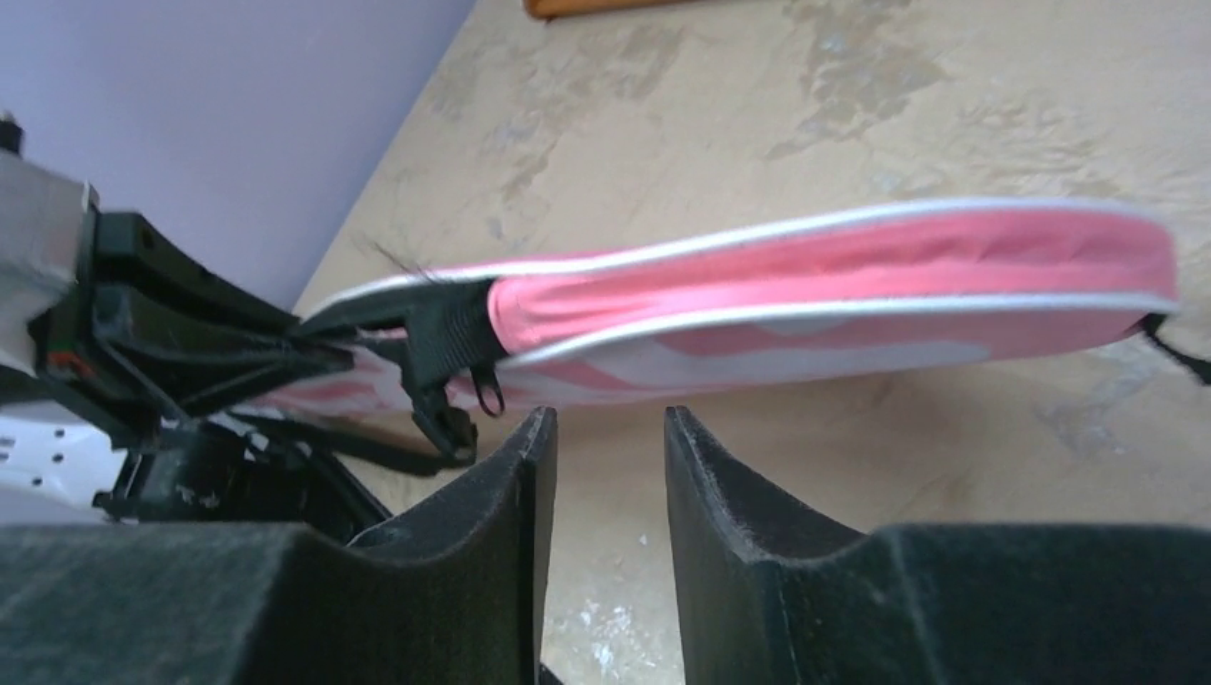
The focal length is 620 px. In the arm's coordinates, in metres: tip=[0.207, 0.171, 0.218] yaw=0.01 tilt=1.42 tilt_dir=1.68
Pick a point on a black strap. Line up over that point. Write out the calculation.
Black strap: pixel (1178, 357)
Going straight down, the gripper lands at: (858, 552)
Error right in the image ≈ 0.146 m
Error up in the image ≈ 0.062 m
Image right, in the arm's axes = (cos(yaw), sin(yaw)) = (cos(0.01), sin(0.01)) = (1.000, 0.010)
Image up, in the arm's axes = (-sin(yaw), cos(yaw)) = (-0.010, 1.000)
Move = error right × image right + error up × image up = 0.146 × (1.000, 0.010) + 0.062 × (-0.010, 1.000) = (0.145, 0.063) m
Goal = tip + move = (0.207, 0.171) + (0.145, 0.063) = (0.352, 0.234) m
Length of the move = √(0.145² + 0.063²) = 0.158 m
Lined up before moving (within 0.02 m)? 0.158 ≥ 0.02, so no
